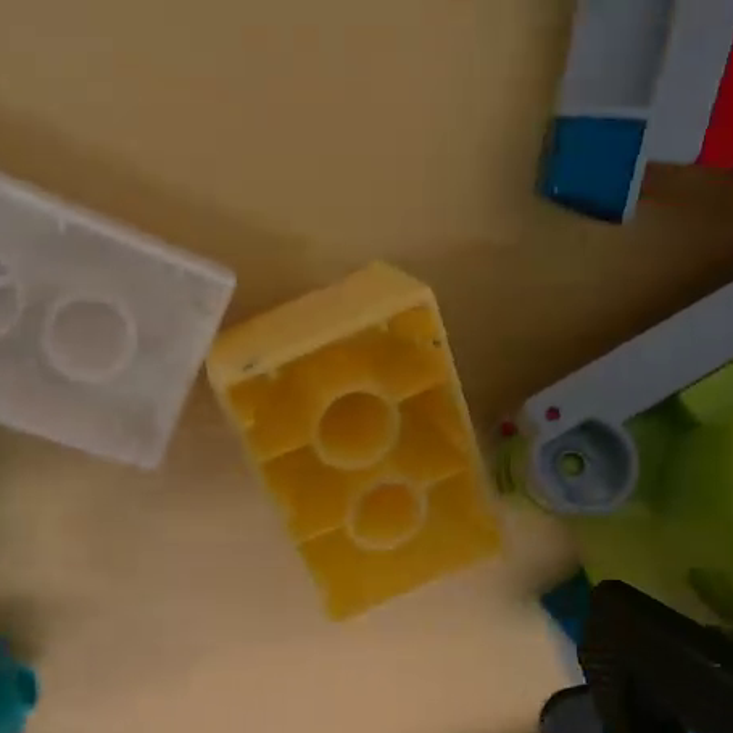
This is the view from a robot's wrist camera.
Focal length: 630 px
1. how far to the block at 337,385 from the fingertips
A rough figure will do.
about 0.04 m
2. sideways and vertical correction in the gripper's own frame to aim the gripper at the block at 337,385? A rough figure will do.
right: 0.01 m, up: 0.03 m
